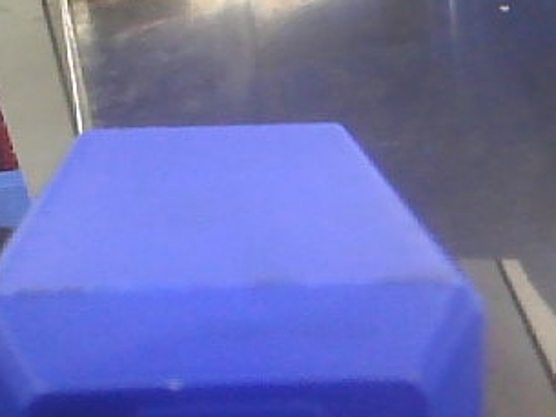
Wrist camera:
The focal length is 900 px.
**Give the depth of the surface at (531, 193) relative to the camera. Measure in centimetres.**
About 44.8 cm.

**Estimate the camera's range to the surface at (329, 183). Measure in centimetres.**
About 10.6 cm.

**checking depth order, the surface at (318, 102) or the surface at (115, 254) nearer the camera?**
The surface at (115, 254).

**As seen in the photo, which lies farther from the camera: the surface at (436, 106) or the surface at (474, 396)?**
The surface at (436, 106).

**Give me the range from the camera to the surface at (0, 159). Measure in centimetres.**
About 93.2 cm.

